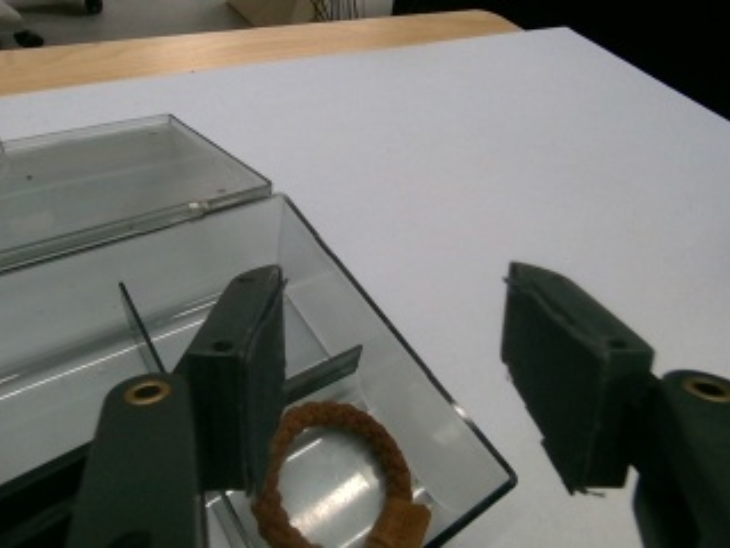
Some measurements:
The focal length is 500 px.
Question: Is it the case that the point at column 37, row 332 is closer to the camera than the point at column 582, row 21?
Answer: yes

Question: does the point at column 375, row 87 exceed 60 centimetres in distance from the camera
Answer: no

Question: Tell me the distance from the viewpoint to the point at column 286, row 432. [cm] Digits only.
Answer: 15.5

Question: Is the point at column 208, row 28 set back farther from the camera than the point at column 23, row 218?
Answer: yes

Question: Camera-to-point at column 87, row 197 range in cm? Digits only.
Answer: 21.6

Question: I'd like to know the distance between the point at column 87, row 197 and the point at column 286, row 432. [cm] Digits only.
Answer: 14.4

